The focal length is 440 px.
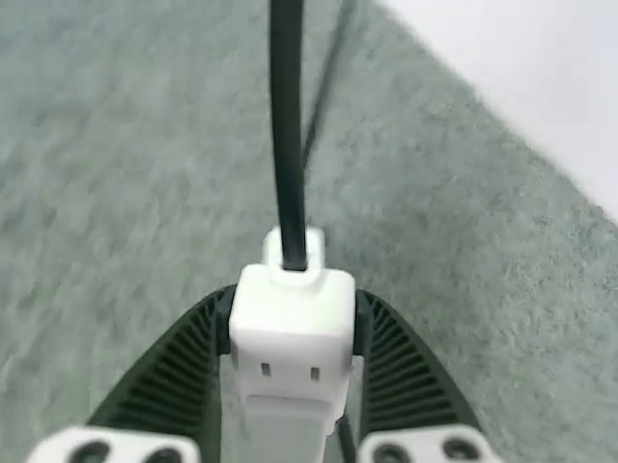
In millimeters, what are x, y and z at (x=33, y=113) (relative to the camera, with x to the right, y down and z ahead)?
(-146, -63, 237)

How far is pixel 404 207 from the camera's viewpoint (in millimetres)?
275

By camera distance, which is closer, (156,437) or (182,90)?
(156,437)

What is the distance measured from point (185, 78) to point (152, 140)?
4.3 centimetres

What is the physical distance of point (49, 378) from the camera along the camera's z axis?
0.204 m

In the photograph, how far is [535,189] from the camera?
31.7 centimetres

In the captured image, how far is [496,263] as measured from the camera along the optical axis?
11.50 inches

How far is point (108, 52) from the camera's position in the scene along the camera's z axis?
9.92 inches

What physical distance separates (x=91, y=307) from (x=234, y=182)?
97 millimetres

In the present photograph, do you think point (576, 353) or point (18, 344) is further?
point (576, 353)

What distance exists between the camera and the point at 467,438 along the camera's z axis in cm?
7.6

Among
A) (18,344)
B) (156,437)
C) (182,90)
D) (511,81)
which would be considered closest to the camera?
(156,437)

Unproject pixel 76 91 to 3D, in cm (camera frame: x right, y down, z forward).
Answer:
(-12.6, -7.7, 24.3)

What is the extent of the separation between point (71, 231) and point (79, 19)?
127 mm

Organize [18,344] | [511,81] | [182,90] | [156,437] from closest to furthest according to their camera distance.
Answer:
1. [156,437]
2. [18,344]
3. [182,90]
4. [511,81]

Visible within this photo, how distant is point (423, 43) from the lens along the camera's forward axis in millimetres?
314

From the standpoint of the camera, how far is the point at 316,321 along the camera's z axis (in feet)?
0.374

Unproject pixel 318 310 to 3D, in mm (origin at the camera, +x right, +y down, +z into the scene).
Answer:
(4, 21, 116)

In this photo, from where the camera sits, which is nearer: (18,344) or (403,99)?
(18,344)

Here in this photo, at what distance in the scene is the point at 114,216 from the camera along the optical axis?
226 mm

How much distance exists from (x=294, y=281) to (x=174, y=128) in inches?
6.35

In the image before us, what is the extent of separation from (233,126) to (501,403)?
23.6cm

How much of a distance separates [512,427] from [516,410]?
0.011 m
